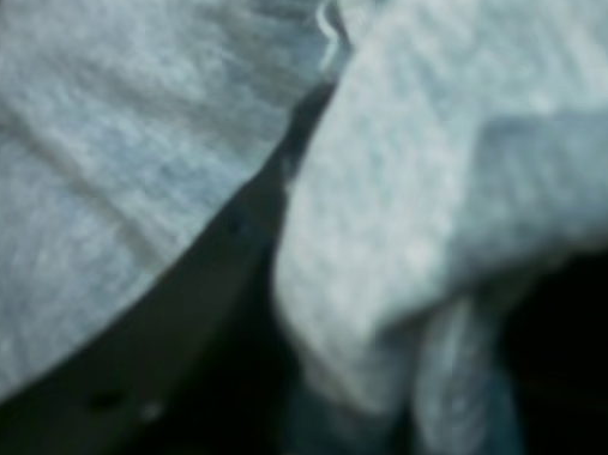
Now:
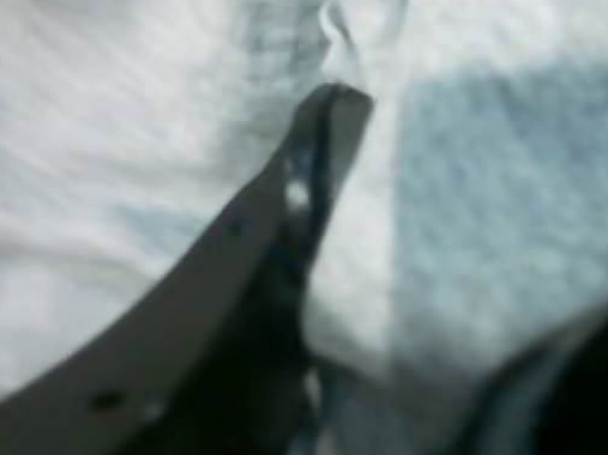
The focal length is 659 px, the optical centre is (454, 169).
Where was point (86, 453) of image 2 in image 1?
on the gripper
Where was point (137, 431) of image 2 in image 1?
on the gripper
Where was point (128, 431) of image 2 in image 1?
on the gripper
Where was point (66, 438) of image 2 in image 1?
on the gripper
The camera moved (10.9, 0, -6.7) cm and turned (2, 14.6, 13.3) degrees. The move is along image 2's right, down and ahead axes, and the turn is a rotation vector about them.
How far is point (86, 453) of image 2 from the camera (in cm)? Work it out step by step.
Same point in image 1: it moves with the camera, so can't triangulate
Estimated depth ≈ 5.1 cm
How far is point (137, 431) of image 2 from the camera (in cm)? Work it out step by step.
Same point in image 1: it moves with the camera, so can't triangulate
Estimated depth ≈ 5.4 cm
